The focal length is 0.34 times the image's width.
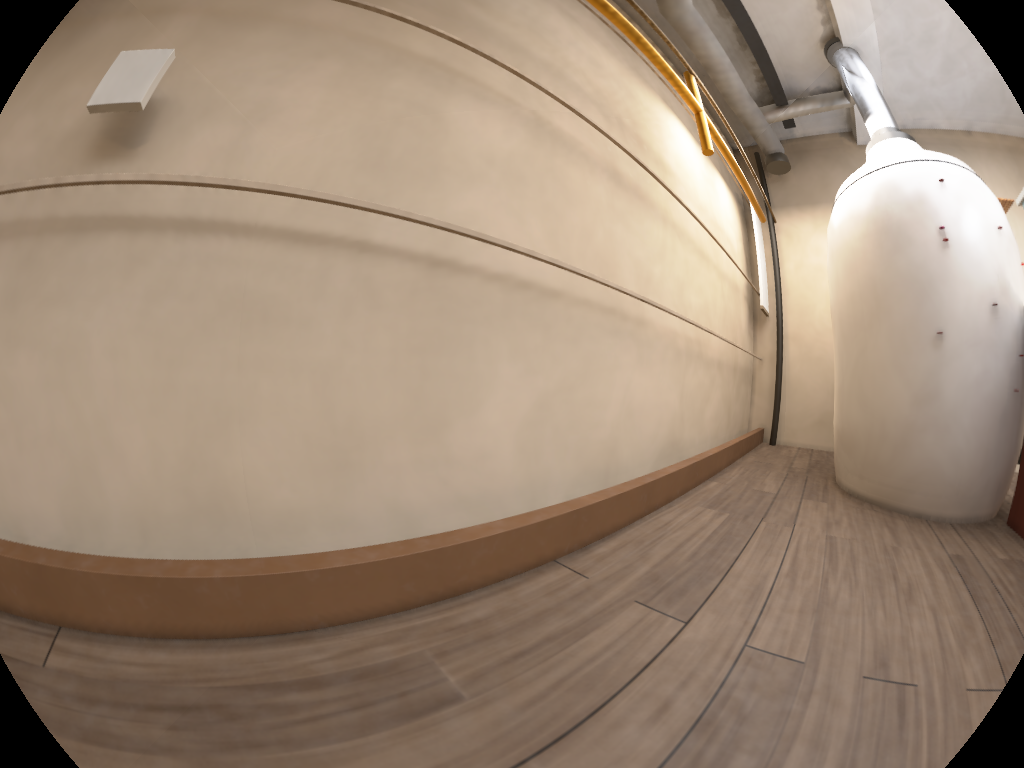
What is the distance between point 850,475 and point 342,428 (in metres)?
2.165

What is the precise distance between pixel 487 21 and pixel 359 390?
53.54 inches

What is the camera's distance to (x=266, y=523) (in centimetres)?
56.1

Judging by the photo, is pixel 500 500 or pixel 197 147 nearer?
pixel 197 147

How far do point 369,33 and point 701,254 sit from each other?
6.720 feet

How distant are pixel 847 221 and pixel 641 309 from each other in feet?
4.372

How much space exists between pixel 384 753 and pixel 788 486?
78.74 inches

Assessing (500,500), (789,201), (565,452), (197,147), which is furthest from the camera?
(789,201)

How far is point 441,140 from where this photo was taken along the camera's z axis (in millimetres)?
752

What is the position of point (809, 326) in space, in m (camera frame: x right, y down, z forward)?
(2.774, -0.536, 2.391)

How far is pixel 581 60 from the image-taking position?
1097 mm

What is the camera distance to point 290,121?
0.507 m

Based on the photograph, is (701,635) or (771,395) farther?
(771,395)

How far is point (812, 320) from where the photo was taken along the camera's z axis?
7.754 feet

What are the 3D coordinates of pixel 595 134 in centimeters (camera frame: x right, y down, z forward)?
(34.3, -102.6, 115.2)

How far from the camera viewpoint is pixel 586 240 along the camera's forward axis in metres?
1.126

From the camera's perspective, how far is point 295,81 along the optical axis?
0.483 m

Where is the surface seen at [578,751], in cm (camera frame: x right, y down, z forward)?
(8.9, 49.0, 27.2)

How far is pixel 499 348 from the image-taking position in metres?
0.920

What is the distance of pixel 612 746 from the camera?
275 mm

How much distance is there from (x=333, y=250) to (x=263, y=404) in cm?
34.5

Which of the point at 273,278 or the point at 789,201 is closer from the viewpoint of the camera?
the point at 273,278

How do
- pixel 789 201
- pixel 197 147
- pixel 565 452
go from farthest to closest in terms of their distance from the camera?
pixel 789 201 → pixel 565 452 → pixel 197 147
